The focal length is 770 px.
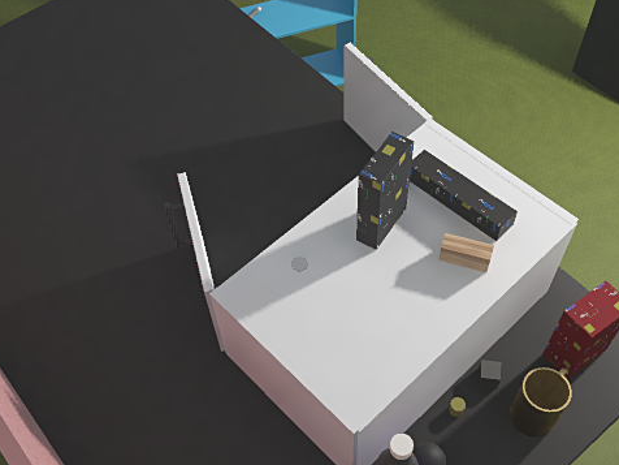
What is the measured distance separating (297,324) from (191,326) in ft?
1.019

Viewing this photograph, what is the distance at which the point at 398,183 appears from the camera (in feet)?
3.765

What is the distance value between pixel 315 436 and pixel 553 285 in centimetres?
52.3

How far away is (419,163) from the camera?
1260 millimetres

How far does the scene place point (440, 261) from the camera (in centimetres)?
119.5

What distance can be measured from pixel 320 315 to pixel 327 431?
0.173m

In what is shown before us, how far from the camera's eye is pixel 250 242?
4.856 feet

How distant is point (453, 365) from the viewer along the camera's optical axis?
121.0 centimetres

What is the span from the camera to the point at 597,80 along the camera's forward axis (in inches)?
103.92

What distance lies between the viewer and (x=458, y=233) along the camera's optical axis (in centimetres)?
122.3

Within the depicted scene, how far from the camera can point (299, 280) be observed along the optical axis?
1183 mm

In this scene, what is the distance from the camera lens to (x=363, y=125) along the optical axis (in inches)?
62.35

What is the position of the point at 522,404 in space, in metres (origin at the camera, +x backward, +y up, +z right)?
(-1.193, -0.266, 0.329)

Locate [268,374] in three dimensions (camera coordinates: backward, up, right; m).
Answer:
(-1.203, -0.223, -0.064)

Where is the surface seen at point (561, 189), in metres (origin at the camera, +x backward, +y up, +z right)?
(-2.424, 0.133, 0.785)

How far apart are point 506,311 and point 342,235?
0.295 metres
